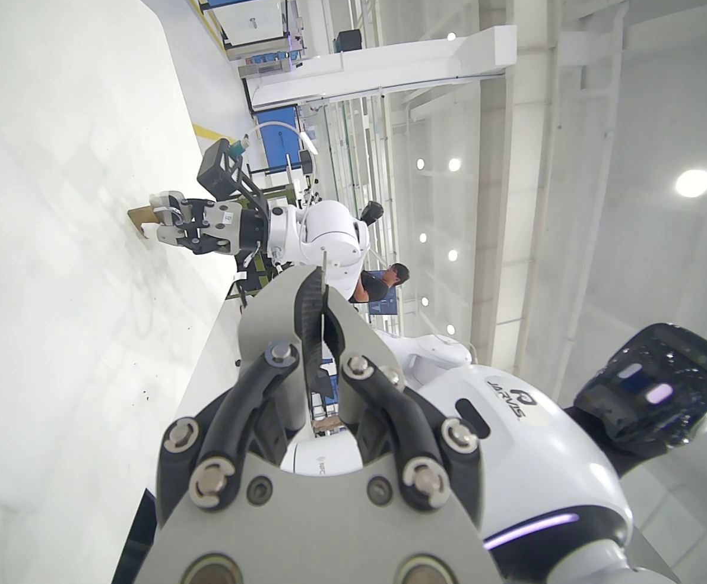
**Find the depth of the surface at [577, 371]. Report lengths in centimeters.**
343.4 cm

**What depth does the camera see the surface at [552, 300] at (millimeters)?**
3554 mm

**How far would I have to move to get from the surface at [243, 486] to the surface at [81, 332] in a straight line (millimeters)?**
286 mm

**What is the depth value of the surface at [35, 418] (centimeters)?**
17.3 cm

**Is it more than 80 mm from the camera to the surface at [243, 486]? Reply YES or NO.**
NO

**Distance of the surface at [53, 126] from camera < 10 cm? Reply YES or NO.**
NO

